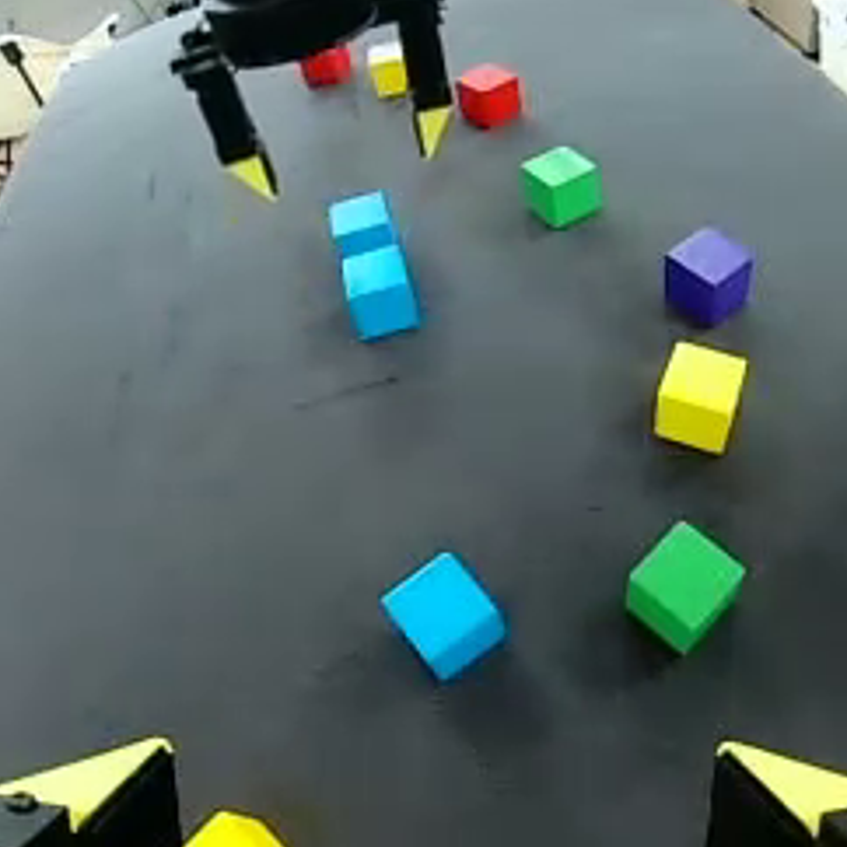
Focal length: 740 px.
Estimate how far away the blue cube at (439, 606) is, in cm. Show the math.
Physical span ≈ 3.6 cm
Endpoints: (416, 575), (477, 656)
Span in pixels = √((477 - 416)² + (656 - 575)²) = 101 px
Distance from the camera = focal length × physical span / span in pixels = 740 × 3.6 / 101 = 26.4 cm
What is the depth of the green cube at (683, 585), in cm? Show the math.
Physical span ≈ 3.8 cm
Endpoints: (647, 628), (717, 545)
Span in pixels = √((717 - 647)² + (628 - 545)²) = 109 px
Distance from the camera = focal length × physical span / span in pixels = 740 × 3.8 / 109 = 25.8 cm
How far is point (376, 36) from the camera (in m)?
0.560
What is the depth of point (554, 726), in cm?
25.5
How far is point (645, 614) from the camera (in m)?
0.258
